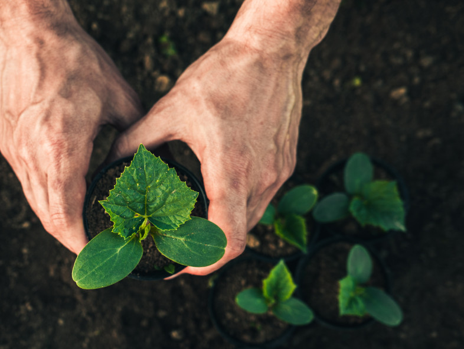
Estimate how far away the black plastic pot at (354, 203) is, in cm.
74.3
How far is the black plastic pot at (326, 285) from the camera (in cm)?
70.6
